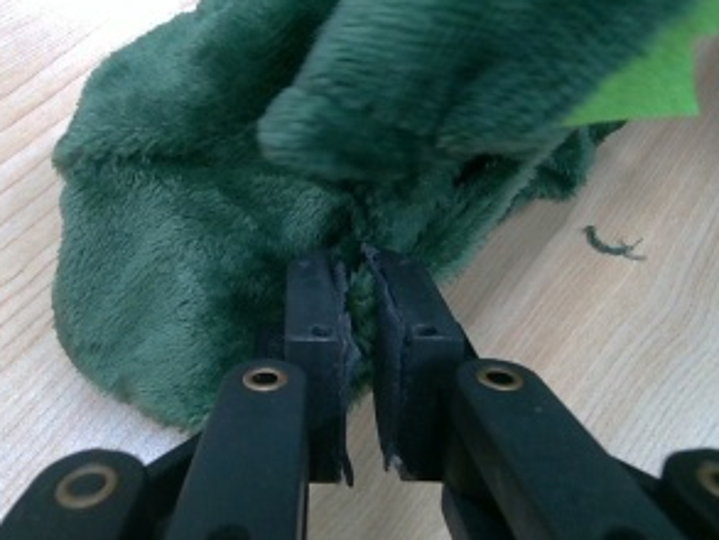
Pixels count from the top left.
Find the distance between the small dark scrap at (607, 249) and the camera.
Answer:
Approximately 6.8 inches
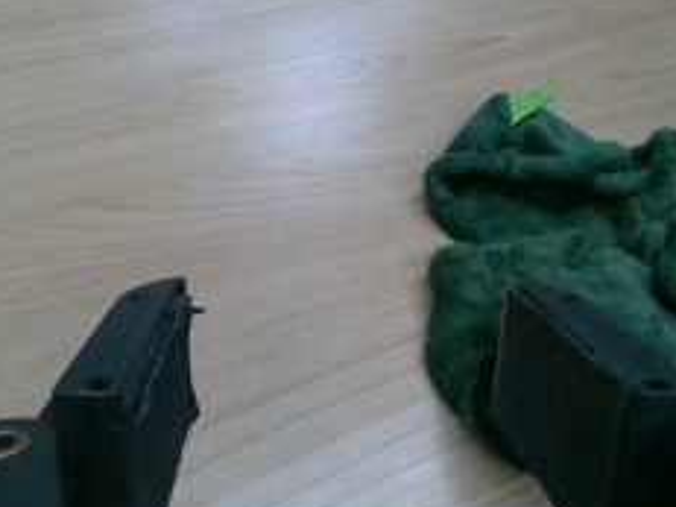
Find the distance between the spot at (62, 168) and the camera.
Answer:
Approximately 9.9 inches
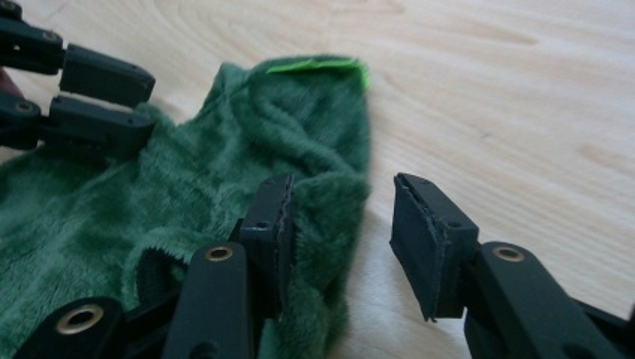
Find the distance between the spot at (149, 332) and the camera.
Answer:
Approximately 2.4 inches
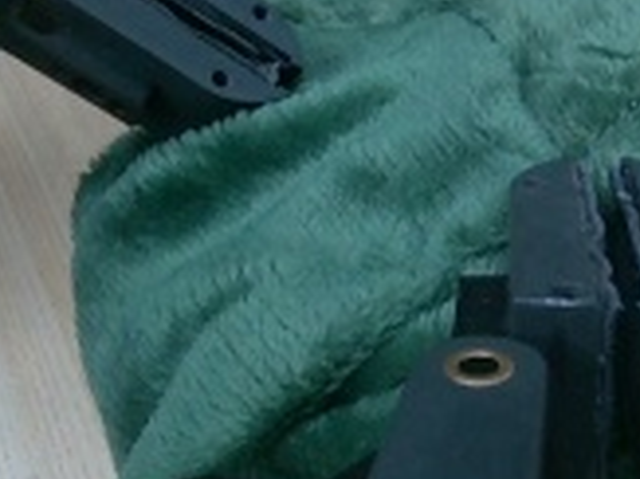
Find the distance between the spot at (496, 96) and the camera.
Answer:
Approximately 4.5 inches
